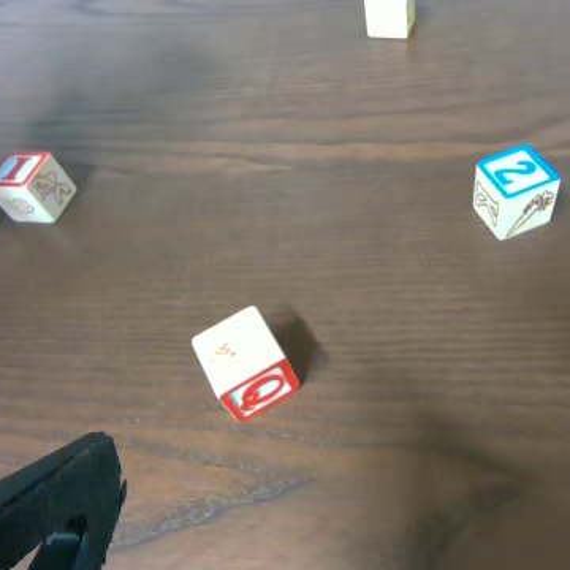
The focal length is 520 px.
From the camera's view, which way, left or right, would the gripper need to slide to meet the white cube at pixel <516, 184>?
Right.
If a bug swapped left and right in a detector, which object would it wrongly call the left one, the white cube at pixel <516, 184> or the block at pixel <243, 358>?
The white cube.
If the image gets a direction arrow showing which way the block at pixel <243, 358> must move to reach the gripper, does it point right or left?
Right.
